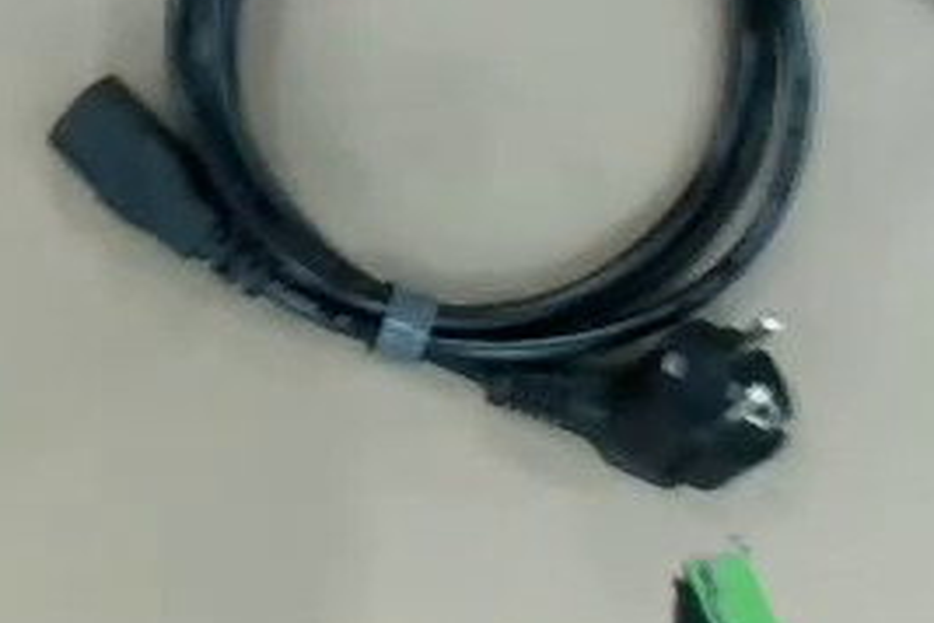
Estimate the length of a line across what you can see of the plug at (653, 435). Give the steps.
Actual size ≈ 2.9 cm
Edges: (633, 360), (667, 485)
Size in the image = √((667 - 633)² + (485 - 360)²) = 130 px
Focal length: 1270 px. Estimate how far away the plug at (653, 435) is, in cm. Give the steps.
Distance from the camera = focal length × actual size / size in the image = 1270 × 2.9 / 130 = 28.3 cm
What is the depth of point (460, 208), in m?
0.302
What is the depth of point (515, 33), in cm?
30.3
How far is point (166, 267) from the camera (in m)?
0.301
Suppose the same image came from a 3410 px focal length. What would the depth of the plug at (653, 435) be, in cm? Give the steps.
Distance from the camera = focal length × actual size / size in the image = 3410 × 2.9 / 130 = 76.1 cm
